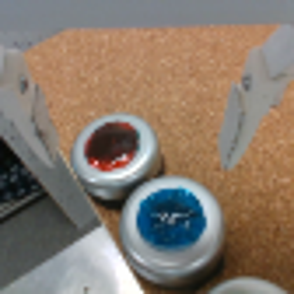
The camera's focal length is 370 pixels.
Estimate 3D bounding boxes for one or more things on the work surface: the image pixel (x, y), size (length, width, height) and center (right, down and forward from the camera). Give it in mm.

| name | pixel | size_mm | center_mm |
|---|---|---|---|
| white round container | [113, 127] | [66, 66, 40] | [-24, 11, 293] |

